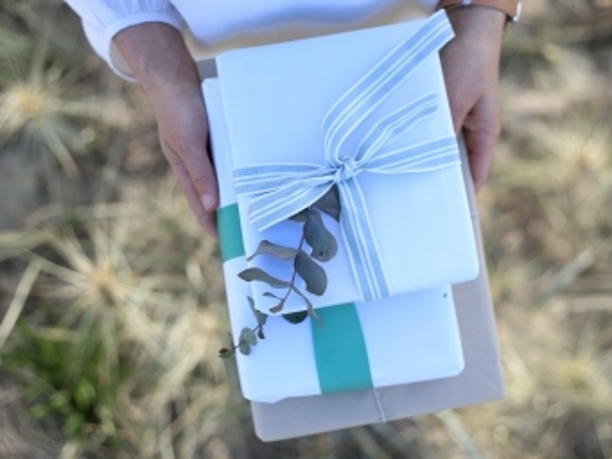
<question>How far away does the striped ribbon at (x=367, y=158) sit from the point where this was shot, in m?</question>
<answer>About 0.708 metres.</answer>
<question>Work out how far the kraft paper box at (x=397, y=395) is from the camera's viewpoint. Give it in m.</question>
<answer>About 0.801 metres.</answer>
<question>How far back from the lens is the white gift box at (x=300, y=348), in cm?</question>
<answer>About 73.9 centimetres.</answer>
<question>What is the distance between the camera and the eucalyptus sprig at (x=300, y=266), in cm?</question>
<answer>About 70.0 centimetres.</answer>
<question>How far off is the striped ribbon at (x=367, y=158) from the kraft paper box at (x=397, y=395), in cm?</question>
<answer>About 19.8 centimetres.</answer>
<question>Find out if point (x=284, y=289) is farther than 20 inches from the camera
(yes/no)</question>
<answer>Yes.</answer>
